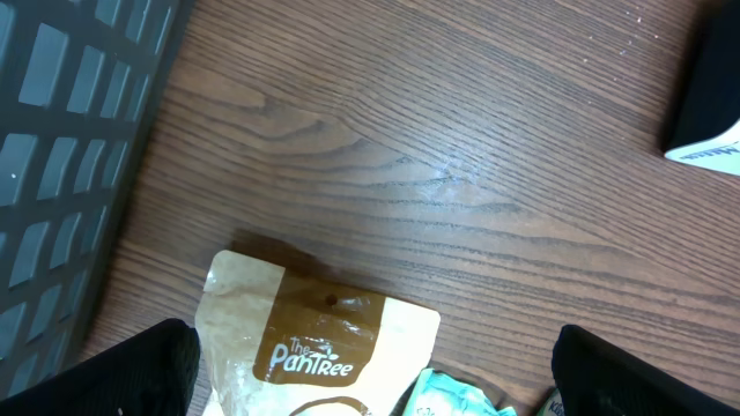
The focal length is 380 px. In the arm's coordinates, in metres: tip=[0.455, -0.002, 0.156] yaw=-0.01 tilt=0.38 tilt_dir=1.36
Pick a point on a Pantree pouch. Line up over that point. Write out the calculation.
Pantree pouch: pixel (317, 346)
Where the gripper would land: (351, 239)
Offset right in the image ~ -0.021 m
Offset up in the image ~ -0.060 m
Image right, in the arm's axes = (cos(yaw), sin(yaw)) = (cos(-0.01), sin(-0.01)) = (1.000, -0.010)
Image up, in the arm's axes = (-sin(yaw), cos(yaw)) = (0.010, 1.000)
Move = offset right * image right + offset up * image up = -0.021 * (1.000, -0.010) + (-0.060) * (0.010, 1.000) = (-0.022, -0.060) m
New position = tip + move = (0.455, -0.002) + (-0.022, -0.060) = (0.433, -0.062) m
Length of the move = sqrt((-0.022)**2 + (-0.060)**2) = 0.064 m
Lined up before the move (within 0.02 m)? 0.064 >= 0.02, so no
